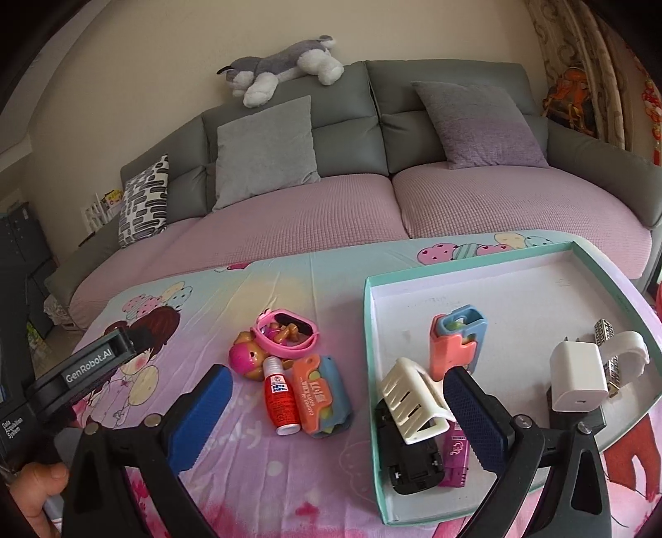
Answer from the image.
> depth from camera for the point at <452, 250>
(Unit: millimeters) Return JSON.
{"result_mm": 321}
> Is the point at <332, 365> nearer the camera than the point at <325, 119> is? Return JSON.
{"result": true}
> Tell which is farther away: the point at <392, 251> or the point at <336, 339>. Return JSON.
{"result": "point at <392, 251>"}
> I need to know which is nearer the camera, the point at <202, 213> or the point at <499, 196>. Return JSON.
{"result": "point at <499, 196>"}
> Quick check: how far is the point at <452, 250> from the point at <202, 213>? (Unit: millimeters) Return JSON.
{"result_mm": 1084}
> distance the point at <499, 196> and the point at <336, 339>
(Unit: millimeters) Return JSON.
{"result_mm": 465}
